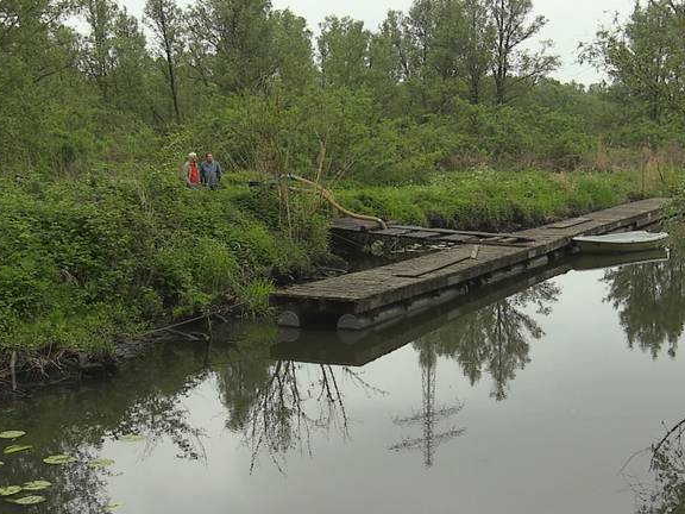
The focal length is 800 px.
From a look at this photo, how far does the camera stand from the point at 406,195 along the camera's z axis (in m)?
19.4

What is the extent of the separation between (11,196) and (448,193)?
40.2 feet

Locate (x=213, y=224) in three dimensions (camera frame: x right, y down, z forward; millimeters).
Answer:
(-2055, -522, 12956)

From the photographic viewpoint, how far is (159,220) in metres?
11.3

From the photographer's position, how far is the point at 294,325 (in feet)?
36.9

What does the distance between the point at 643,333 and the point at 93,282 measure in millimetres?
7231

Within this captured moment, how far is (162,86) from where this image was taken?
38.0m

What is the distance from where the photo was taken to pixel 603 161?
31.7m

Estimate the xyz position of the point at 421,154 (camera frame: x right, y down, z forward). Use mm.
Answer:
(2283, -2966, 23086)

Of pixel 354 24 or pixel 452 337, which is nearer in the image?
pixel 452 337

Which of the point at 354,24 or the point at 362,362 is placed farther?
the point at 354,24

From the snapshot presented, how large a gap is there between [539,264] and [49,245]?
1020 centimetres

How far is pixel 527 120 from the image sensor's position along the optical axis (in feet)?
115

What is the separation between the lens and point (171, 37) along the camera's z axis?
3649 centimetres

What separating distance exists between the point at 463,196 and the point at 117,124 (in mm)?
18517

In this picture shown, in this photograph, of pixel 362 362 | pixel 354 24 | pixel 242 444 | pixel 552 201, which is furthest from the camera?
pixel 354 24

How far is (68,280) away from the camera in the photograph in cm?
976

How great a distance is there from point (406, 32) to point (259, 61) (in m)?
15.6

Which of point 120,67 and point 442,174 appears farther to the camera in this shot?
point 120,67

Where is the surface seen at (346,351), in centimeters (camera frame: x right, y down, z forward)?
(6, 120, 1024)

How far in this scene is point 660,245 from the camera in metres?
18.9

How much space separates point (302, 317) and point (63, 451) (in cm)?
468

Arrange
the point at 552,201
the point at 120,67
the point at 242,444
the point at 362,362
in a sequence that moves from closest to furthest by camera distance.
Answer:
the point at 242,444
the point at 362,362
the point at 552,201
the point at 120,67
